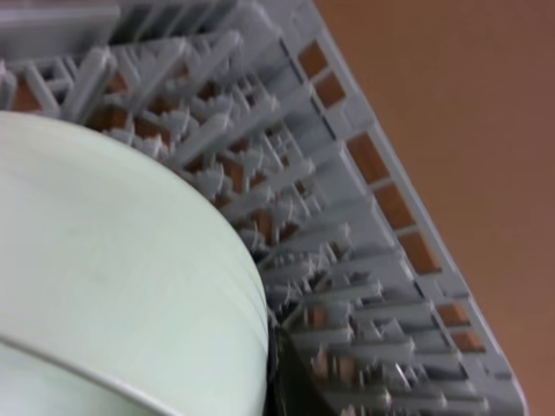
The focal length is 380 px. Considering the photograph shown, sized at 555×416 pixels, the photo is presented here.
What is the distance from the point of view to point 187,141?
0.827 feet

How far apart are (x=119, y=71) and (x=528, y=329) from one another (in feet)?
1.862

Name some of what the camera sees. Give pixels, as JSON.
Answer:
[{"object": "pale green bowl", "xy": [45, 254]}]

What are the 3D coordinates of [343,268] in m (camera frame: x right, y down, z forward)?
(0.067, 0.061, 0.383)

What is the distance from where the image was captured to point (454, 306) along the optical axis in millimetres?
379

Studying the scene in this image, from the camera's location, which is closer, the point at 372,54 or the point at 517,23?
the point at 517,23

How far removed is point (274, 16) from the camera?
0.344 meters

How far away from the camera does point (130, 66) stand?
0.854ft

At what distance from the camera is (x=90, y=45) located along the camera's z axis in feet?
0.840

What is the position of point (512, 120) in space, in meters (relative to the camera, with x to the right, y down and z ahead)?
(0.265, -0.098, 0.432)

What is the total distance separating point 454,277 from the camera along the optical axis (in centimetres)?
36.8

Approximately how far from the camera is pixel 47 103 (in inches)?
8.99

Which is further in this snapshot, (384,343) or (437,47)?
(437,47)

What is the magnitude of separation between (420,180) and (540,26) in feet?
0.679

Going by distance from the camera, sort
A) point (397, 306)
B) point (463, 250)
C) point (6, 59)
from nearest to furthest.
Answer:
point (6, 59) < point (397, 306) < point (463, 250)

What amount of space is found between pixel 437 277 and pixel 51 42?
1.237 feet

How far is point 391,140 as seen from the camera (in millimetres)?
515

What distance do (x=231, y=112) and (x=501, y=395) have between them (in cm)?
39.0
